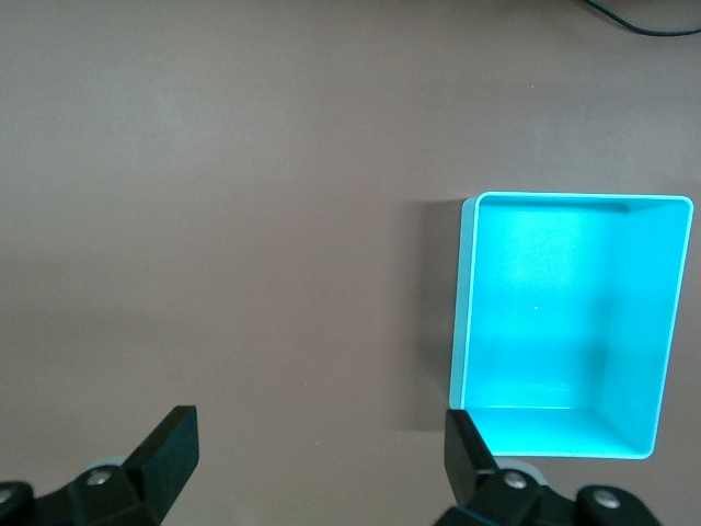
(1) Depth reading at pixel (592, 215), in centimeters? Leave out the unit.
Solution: 56.6
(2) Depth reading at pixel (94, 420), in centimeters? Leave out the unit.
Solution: 62.6
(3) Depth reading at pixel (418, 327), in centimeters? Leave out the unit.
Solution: 59.6
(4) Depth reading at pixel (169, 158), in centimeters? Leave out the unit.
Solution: 56.0
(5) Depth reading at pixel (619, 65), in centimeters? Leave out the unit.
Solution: 53.4
